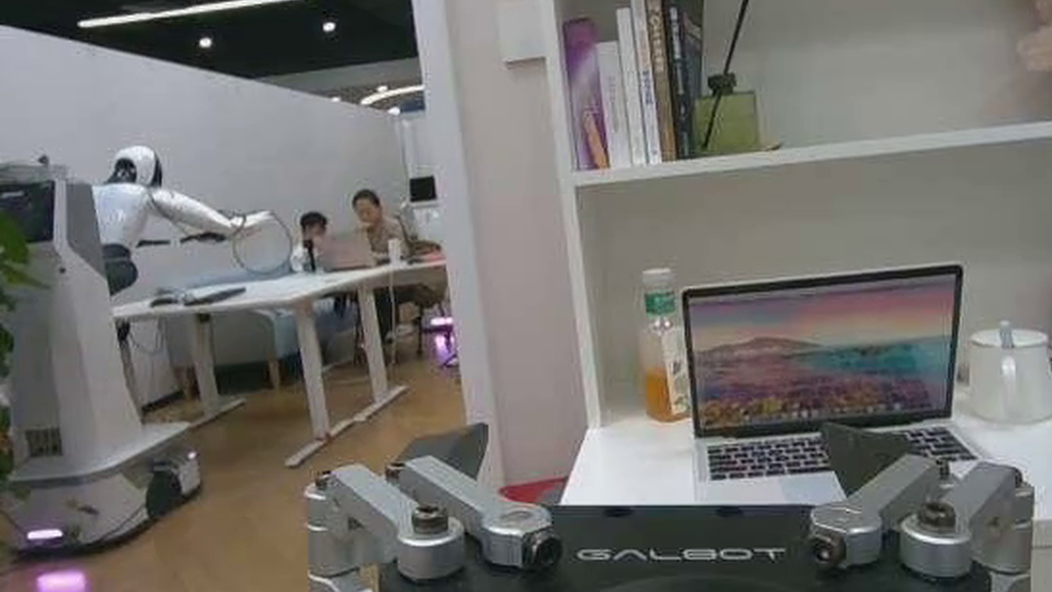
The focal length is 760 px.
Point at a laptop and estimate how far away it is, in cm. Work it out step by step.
Pixel: (827, 371)
Opposite edges: (693, 398), (953, 376)
Apparent size = sqrt((953 - 693)^2 + (398 - 376)^2) = 261 px
True size: about 29.6 cm
Distance from the camera = focal length * true size / apparent size = 760 * 29.6 / 261 = 86.2 cm
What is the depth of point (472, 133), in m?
1.238
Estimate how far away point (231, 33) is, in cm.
663.1
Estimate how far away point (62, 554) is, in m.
2.611
